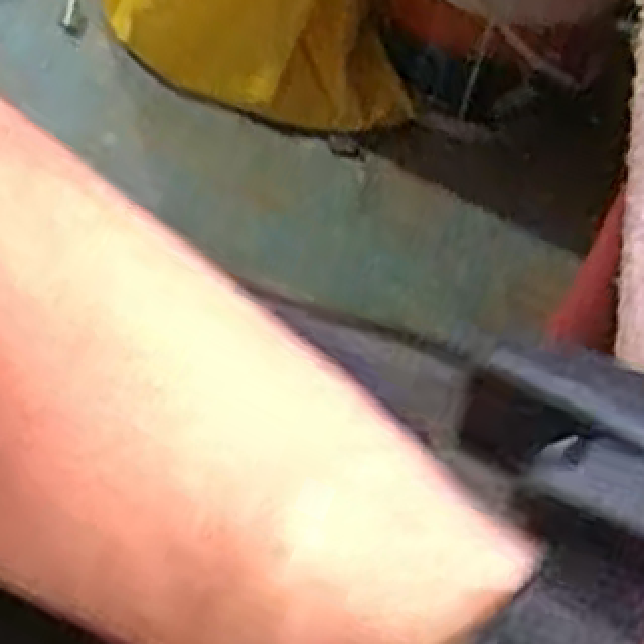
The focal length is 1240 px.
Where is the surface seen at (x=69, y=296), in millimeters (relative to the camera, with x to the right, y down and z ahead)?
(-47, -5, 230)

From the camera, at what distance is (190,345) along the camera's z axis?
0.236 meters

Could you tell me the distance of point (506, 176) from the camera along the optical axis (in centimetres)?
106.0

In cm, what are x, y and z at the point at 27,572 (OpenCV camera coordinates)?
(-5.7, 4.8, 24.3)

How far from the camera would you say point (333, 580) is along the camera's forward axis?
222mm

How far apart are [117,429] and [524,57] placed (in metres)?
0.834

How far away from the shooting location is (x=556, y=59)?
0.993 metres

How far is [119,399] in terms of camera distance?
225 millimetres

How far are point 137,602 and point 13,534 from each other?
2.8 centimetres

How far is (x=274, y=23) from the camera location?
39.01 inches

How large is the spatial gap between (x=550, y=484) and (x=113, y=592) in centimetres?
8.2

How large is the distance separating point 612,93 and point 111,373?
835 millimetres

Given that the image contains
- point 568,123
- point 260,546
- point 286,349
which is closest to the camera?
point 260,546

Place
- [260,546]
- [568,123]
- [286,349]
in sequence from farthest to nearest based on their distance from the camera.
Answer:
1. [568,123]
2. [286,349]
3. [260,546]

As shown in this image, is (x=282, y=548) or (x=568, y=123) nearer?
(x=282, y=548)

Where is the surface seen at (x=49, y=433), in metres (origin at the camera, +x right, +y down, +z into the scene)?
(-0.050, 0.020, 0.228)

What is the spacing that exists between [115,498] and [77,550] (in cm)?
1.5

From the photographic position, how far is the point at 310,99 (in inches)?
40.22

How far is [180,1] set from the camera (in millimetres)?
976

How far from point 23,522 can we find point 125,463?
26 mm

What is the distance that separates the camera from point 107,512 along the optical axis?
229 mm
